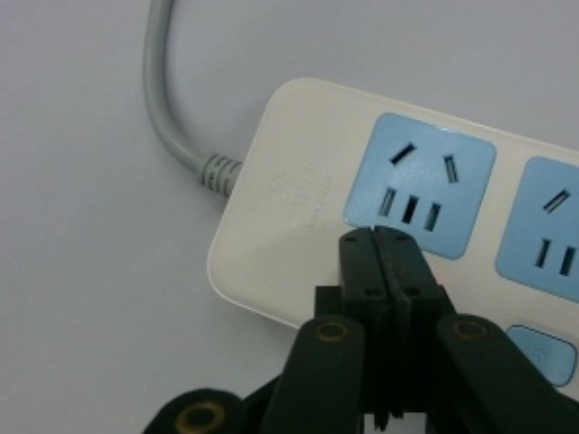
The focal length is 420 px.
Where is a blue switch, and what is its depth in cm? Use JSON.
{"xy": [550, 353], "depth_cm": 10.5}
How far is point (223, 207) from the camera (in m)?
0.155
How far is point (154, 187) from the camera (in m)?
0.160
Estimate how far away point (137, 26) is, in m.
0.174
